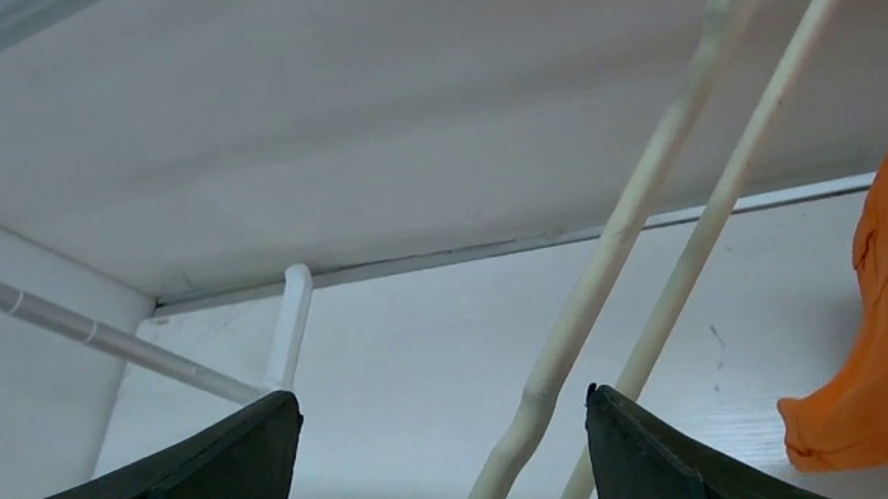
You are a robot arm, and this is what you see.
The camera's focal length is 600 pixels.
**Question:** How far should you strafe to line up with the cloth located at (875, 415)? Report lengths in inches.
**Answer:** 7.4 inches to the right, more or less.

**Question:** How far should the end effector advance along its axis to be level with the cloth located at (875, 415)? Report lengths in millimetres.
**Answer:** 53 millimetres from the fingertips.

